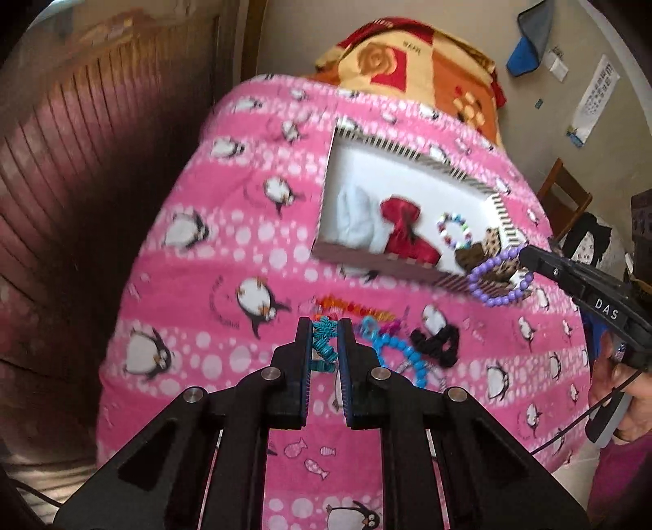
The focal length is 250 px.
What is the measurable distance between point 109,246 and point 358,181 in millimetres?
392

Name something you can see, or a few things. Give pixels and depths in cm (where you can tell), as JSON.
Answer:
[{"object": "blue bead bracelet", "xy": [401, 352]}, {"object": "black scrunchie", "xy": [436, 342], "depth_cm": 23.0}, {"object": "pink penguin blanket", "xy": [228, 252], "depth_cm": 23.9}, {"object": "teal snowflake-shaped trinket", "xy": [324, 331], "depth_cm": 13.3}, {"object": "orange bead string", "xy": [355, 306]}]

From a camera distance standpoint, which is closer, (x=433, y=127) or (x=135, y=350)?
(x=135, y=350)

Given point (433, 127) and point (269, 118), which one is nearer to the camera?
point (269, 118)

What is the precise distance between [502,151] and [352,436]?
790 mm

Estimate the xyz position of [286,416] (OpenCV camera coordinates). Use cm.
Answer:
(-1.1, 4.4, 6.4)

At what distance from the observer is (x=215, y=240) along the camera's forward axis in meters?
0.240

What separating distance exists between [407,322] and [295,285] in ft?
0.402

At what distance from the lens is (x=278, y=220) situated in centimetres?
27.2

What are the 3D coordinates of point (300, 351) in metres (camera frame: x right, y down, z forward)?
(-0.008, 0.032, 0.092)

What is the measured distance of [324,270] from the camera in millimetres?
257

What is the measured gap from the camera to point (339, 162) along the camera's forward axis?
0.348 metres

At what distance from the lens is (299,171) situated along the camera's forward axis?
320 millimetres

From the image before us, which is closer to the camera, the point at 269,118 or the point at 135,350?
the point at 135,350

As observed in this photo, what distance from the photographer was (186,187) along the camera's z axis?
25.9 centimetres

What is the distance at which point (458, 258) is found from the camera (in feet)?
0.981

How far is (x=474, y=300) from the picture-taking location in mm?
286
